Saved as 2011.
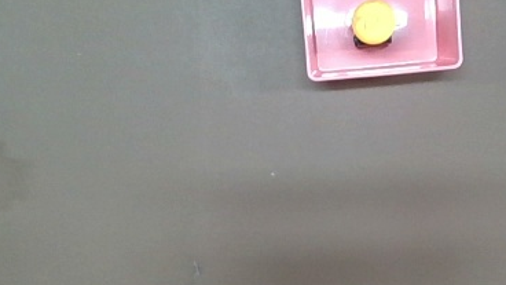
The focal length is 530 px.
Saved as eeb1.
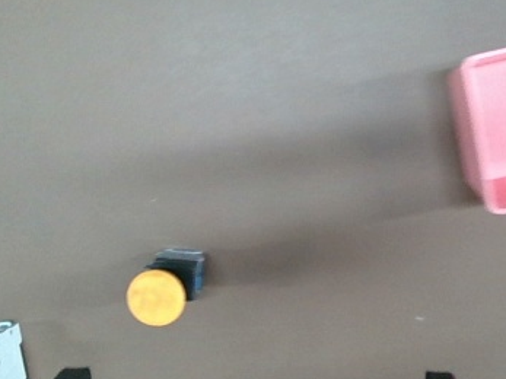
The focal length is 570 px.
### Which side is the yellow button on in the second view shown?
left

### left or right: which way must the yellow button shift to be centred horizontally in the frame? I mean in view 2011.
left

